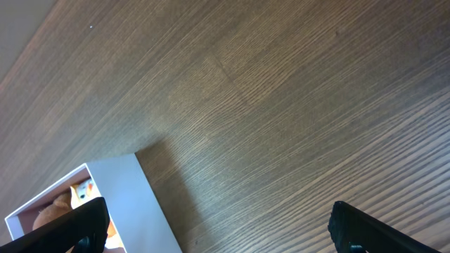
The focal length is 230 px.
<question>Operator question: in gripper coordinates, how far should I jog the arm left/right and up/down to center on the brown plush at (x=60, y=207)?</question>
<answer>Left 249mm, down 185mm.</answer>
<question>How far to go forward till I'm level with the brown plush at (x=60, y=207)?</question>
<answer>187mm.</answer>
